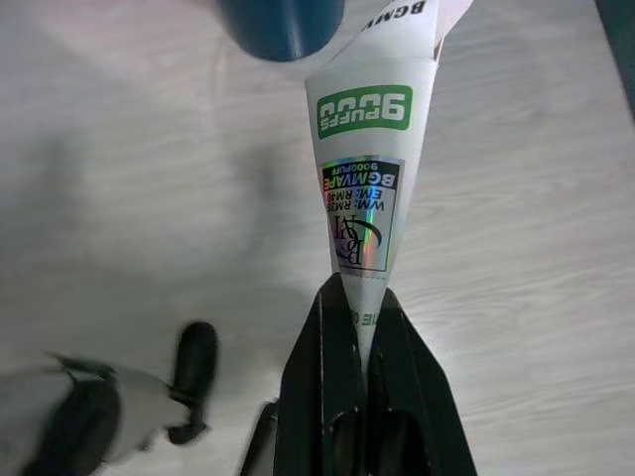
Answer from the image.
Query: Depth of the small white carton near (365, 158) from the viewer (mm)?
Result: 75 mm
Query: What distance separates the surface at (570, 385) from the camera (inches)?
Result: 24.3 in
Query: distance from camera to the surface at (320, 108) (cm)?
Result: 8.2 cm
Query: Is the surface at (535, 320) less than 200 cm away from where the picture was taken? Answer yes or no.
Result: yes
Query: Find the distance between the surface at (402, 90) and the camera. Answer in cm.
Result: 7.5 cm
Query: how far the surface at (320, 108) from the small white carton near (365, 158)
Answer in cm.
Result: 1.6 cm
